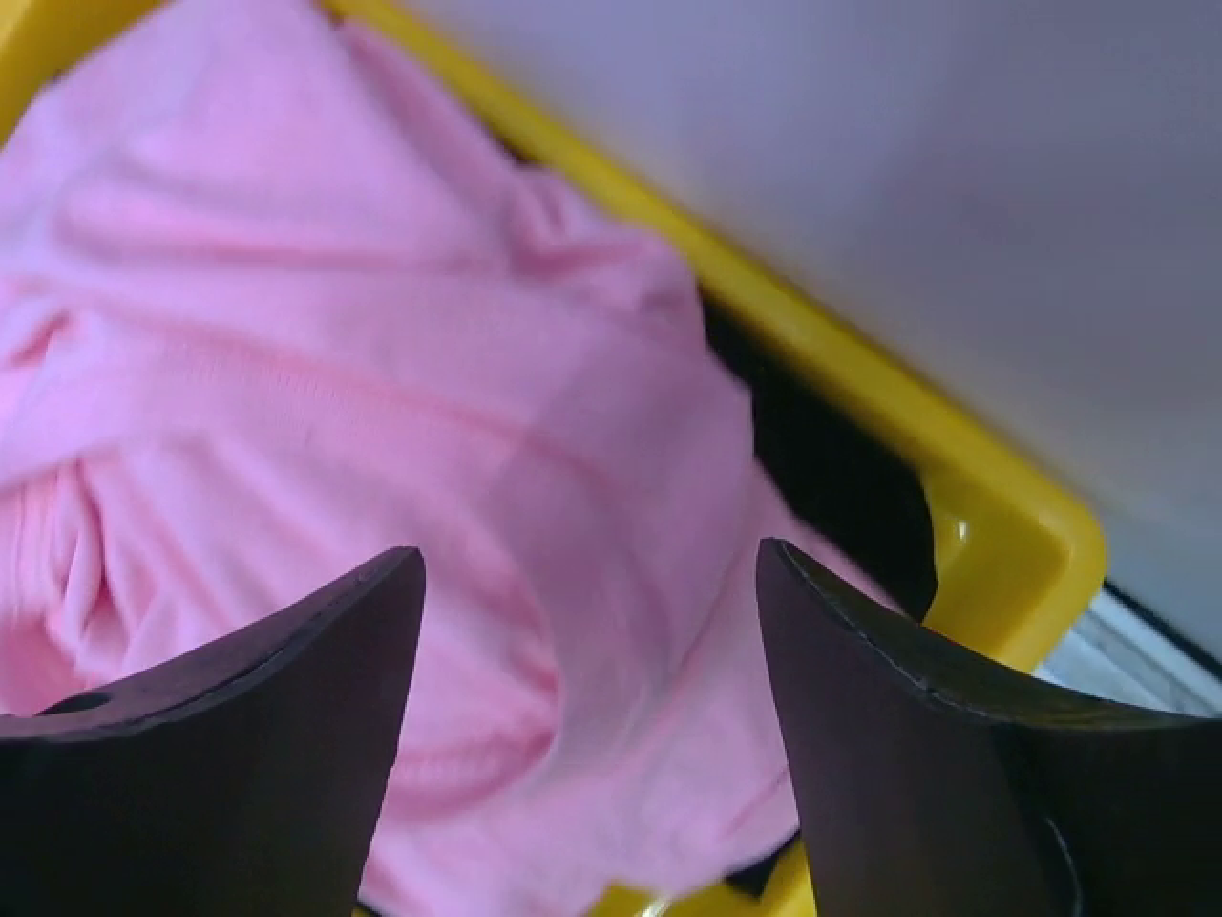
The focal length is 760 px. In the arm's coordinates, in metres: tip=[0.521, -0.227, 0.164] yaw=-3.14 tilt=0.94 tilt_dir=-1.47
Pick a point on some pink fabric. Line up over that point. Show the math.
Pink fabric: at (312, 335)
Where the gripper would land: (612, 551)
Offset right in the picture ≈ -0.070 m
Offset up in the picture ≈ 0.052 m
Picture right, in the arm's axes = (cos(yaw), sin(yaw)) = (cos(-3.14), sin(-3.14)) = (-1.000, -0.002)
Picture up, in the arm's axes = (-sin(yaw), cos(yaw)) = (0.002, -1.000)
Move = offset right × picture right + offset up × picture up = -0.070 × (-1.000, -0.002) + 0.052 × (0.002, -1.000) = (0.070, -0.052) m
Goal = tip + move = (0.521, -0.227) + (0.070, -0.052) = (0.591, -0.279) m
Distance to move = √(0.070² + (-0.052)²) = 0.087 m
Already lined up (within 0.02 m)? 0.087 ≥ 0.02, so no
